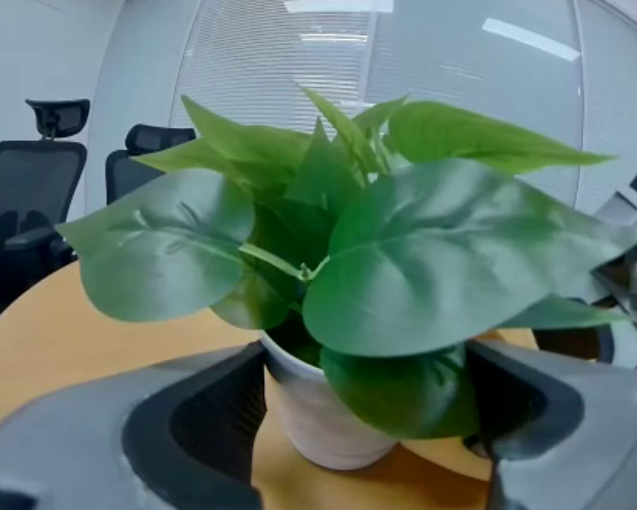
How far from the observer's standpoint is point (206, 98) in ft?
3.67

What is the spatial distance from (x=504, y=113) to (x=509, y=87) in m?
0.14

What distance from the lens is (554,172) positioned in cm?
69.5

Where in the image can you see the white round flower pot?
[328,416]

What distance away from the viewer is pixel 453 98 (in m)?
0.78

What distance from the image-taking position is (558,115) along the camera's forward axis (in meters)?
0.62

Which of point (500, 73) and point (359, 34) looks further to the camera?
point (359, 34)

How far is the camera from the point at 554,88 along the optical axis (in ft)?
1.93

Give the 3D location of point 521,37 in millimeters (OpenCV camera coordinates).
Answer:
(933, -1057, 570)

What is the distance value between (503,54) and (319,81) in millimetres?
905

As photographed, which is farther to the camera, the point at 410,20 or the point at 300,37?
the point at 300,37

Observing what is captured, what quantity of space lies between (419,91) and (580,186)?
92.5 cm

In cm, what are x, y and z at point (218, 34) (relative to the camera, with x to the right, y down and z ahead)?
(-65.2, -124.8, 101.3)

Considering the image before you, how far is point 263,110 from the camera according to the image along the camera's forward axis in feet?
3.43

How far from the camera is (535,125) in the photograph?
0.68 metres

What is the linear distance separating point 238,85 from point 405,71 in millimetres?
853

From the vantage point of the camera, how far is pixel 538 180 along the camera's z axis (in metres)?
0.73
